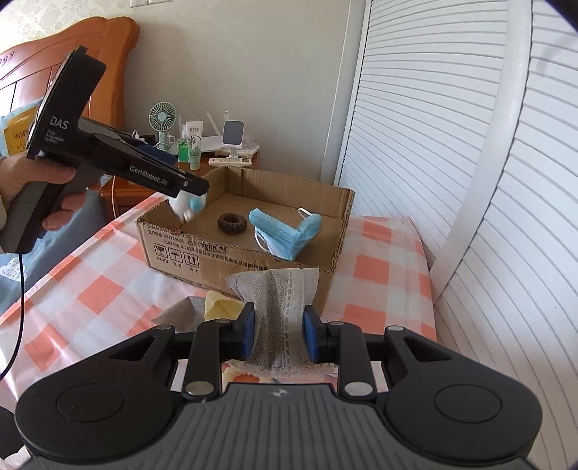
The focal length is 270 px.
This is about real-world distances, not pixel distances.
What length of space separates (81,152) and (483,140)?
498 mm

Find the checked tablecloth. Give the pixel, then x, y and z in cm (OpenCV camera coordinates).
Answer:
[90,289], at (-26.1, 5.7, 30.3)

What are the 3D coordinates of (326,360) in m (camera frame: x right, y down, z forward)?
(0.017, 0.041, 0.092)

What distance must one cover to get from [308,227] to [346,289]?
0.10 metres

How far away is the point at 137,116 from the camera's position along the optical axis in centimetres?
88.5

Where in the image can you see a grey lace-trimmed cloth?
(284, 311)

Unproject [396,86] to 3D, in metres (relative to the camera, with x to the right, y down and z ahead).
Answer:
(0.308, -0.426, 0.570)

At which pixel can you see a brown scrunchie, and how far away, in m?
[233, 224], 0.397 m

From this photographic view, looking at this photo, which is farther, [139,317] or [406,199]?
[406,199]

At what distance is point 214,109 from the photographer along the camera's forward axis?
3.013 ft

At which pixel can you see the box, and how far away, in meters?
[246,255], 0.278 meters

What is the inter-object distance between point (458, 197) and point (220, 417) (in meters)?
0.48

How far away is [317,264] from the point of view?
1.229ft

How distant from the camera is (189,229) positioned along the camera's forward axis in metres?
0.41

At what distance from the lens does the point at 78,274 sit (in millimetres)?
319

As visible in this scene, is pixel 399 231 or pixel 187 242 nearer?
pixel 187 242

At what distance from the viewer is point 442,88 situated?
0.39m

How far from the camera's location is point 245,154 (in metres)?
0.87

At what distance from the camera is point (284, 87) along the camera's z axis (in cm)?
88.8

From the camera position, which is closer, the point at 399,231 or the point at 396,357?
the point at 396,357

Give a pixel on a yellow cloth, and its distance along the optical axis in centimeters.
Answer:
(220,307), 23.3 centimeters
